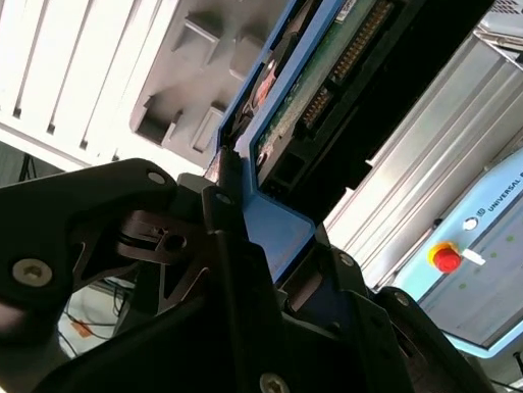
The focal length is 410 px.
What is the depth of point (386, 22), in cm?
11.2
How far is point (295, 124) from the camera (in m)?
0.129
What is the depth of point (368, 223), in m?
0.522
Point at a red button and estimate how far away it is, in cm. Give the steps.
Pixel: (447, 261)
Opposite edges: (437, 251), (455, 268)
Span in pixels = √((455 − 437)² + (268 − 251)²) = 25 px
Physical span ≈ 3.0 cm
Distance from the camera = focal length × physical span ÷ span in pixels = 410 × 3.0 ÷ 25 = 49.2 cm
